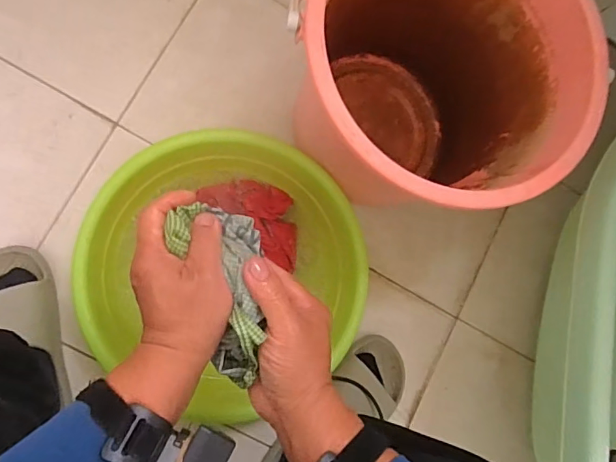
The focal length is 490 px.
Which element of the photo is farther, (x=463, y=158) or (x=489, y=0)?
(x=463, y=158)

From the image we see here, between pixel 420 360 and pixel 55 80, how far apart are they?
68.9 cm

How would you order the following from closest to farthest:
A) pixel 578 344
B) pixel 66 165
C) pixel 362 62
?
pixel 578 344
pixel 66 165
pixel 362 62

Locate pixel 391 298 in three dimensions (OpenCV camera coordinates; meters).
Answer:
(0.132, 0.108, 0.775)

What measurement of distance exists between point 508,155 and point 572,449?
359 millimetres

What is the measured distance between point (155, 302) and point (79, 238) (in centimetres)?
29.6

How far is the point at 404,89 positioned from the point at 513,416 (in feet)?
1.807

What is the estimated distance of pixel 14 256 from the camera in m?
0.646

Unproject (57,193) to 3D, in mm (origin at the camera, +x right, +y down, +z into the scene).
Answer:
(-351, -53, 682)

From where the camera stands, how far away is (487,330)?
0.800 m

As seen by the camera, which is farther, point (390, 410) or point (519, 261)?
point (519, 261)

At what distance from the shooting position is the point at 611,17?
0.936 metres

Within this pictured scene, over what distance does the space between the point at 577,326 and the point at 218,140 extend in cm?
50.7

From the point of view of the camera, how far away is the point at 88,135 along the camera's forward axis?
70.2cm

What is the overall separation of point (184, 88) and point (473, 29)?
0.423m

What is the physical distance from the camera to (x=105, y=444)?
292 mm

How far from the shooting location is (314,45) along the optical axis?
18.23 inches

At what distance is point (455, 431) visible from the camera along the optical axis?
753 millimetres

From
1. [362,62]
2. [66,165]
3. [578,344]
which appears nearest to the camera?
[578,344]

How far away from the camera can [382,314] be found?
770 mm

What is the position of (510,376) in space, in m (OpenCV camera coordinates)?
(0.324, 0.233, 0.785)

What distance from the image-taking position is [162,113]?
0.733 m
